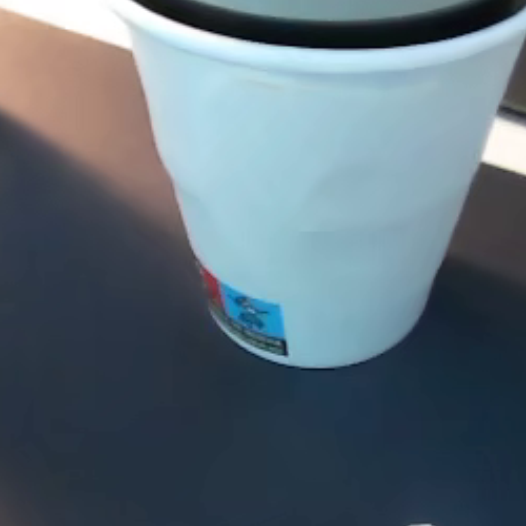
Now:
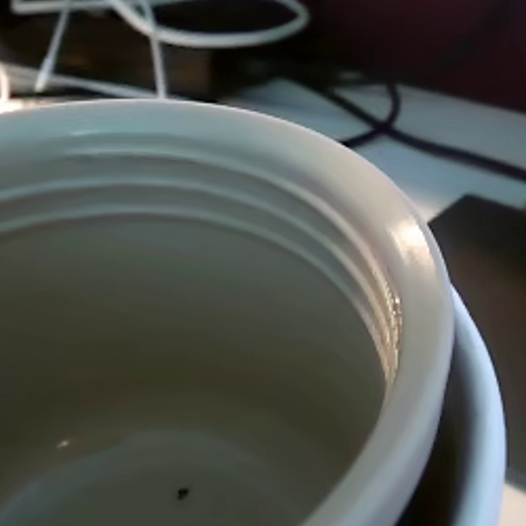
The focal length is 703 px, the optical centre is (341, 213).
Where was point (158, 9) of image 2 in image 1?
out of view
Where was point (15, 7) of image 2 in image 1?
out of view
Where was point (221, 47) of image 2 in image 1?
out of view
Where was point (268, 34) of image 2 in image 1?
out of view
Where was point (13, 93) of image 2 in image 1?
out of view
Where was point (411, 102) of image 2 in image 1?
out of view
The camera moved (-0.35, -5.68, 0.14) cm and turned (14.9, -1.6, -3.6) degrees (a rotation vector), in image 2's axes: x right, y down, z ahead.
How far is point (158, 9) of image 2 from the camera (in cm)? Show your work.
Match in image 1: out of view, so can't triangulate
Depth ~ 61.6 cm
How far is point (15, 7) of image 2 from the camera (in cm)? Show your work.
Match in image 1: out of view, so can't triangulate
Depth ~ 59.2 cm
